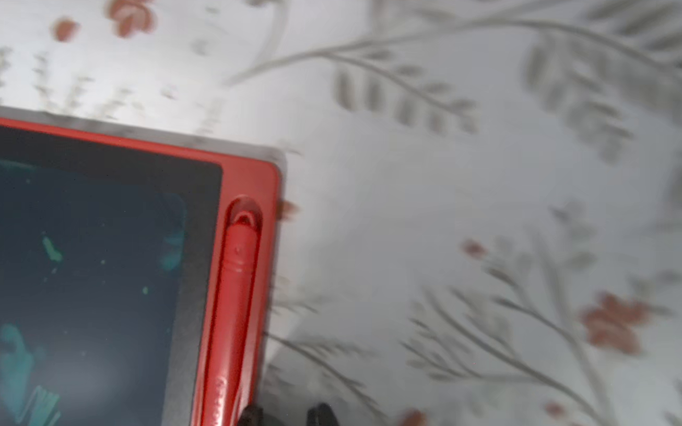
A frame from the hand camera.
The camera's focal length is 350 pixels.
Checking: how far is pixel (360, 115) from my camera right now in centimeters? 8.7
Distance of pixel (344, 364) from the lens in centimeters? 9.1
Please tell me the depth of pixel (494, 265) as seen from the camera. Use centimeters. 8.7
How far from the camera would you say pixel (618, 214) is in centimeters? 8.5
